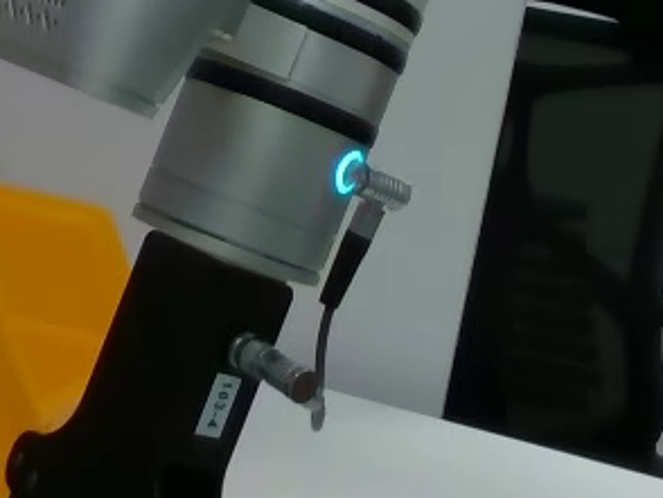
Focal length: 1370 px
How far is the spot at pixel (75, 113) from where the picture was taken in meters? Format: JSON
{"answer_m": 0.90}
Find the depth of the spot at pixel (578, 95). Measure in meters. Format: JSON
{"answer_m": 1.91}
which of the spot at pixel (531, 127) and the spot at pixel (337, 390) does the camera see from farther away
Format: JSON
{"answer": "spot at pixel (531, 127)"}
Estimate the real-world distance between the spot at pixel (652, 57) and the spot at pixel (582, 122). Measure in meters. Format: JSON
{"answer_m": 0.13}
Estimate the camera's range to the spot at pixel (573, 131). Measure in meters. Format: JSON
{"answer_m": 1.90}
